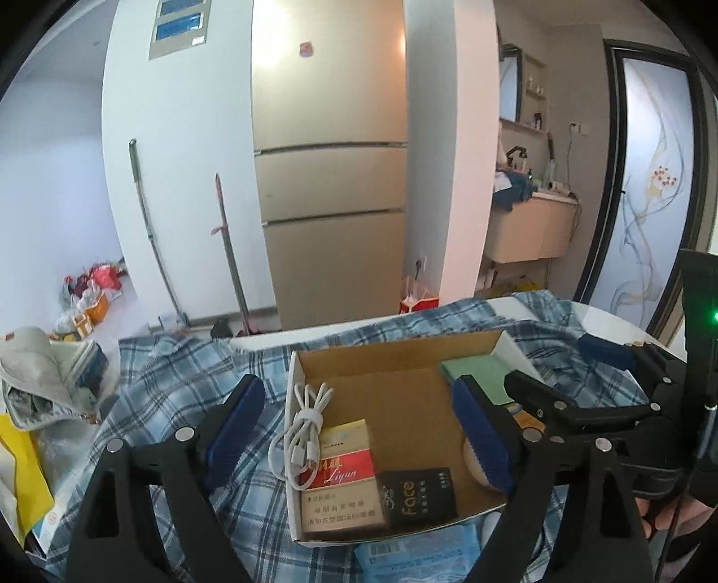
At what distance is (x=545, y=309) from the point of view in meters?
0.380

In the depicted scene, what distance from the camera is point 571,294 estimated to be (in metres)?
1.607

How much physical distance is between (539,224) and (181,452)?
166.9 centimetres

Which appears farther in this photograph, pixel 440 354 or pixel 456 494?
pixel 440 354

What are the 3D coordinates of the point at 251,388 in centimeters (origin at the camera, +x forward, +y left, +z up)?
(10.3, 4.4, -3.5)

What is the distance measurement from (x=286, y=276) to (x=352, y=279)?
25.1cm

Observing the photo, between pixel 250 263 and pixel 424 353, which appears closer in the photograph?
pixel 424 353

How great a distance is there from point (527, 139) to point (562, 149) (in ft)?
0.967

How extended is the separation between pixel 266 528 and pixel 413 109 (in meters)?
1.601

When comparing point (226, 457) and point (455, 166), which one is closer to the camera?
point (226, 457)

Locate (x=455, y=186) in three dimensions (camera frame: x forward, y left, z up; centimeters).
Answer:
(105.2, -41.3, 49.4)

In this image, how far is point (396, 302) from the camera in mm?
1187

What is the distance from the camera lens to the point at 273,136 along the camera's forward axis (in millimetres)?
719

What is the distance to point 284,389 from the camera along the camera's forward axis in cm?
27.5

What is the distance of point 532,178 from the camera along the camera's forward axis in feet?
5.133

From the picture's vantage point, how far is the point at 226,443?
7.6 cm

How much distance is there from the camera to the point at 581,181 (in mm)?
1285
